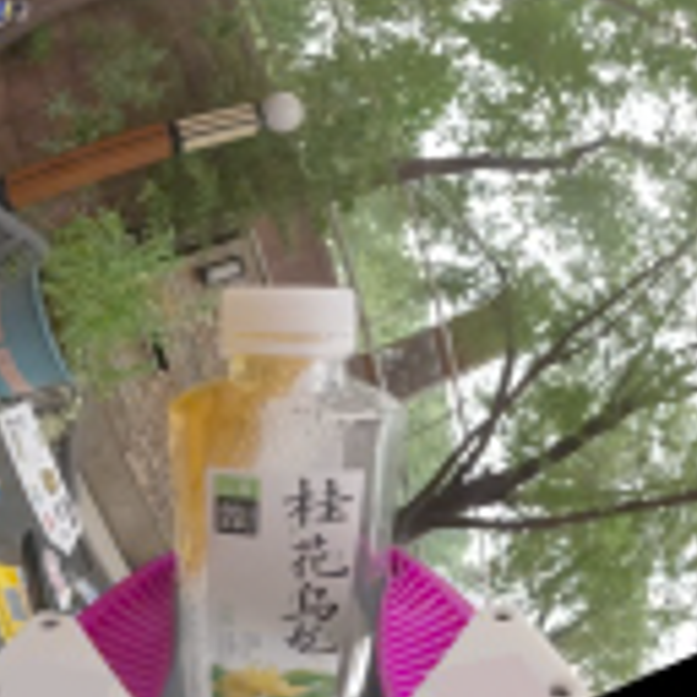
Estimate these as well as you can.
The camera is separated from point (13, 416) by 51.6 cm.
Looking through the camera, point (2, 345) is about 41.5 cm away.
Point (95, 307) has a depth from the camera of 47.0 cm.
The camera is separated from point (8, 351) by 41.7 cm.
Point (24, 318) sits 42.2 cm from the camera.
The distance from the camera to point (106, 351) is 49.4 cm.
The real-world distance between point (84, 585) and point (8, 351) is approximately 30.3 cm.
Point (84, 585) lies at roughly 46.8 cm from the camera.
